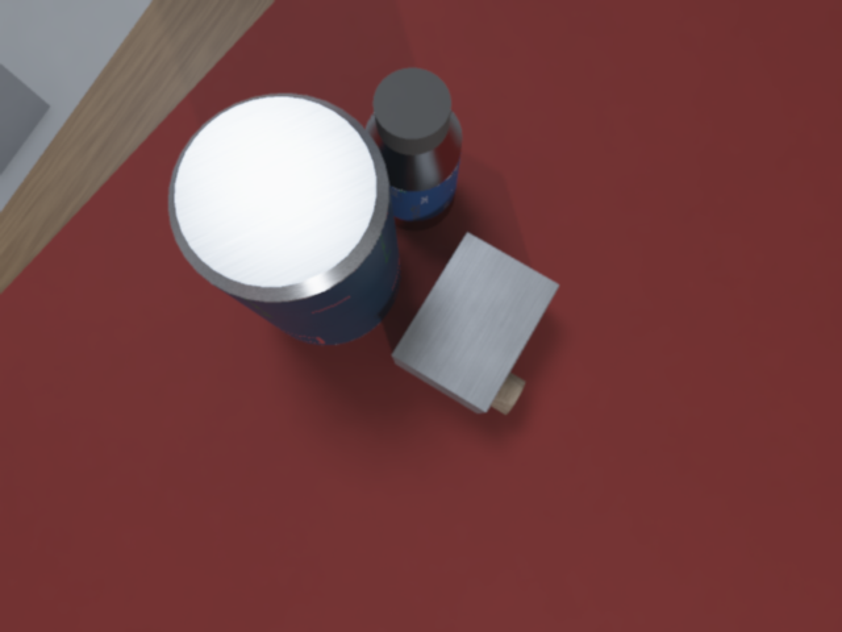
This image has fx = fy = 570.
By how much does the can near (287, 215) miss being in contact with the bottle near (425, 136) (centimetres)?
0.5 centimetres
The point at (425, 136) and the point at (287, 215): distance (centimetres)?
6.5 centimetres
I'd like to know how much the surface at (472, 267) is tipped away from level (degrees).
0 deg
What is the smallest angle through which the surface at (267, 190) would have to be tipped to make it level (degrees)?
0 deg
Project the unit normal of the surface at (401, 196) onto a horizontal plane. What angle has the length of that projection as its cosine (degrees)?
0 deg
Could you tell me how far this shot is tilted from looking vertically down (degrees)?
11 deg
